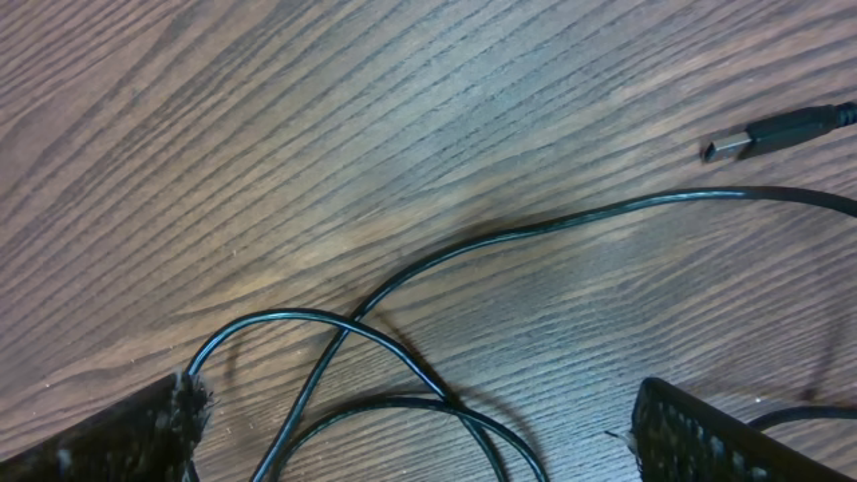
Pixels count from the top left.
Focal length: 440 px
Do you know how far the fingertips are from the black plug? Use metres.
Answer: About 0.168m straight-line.
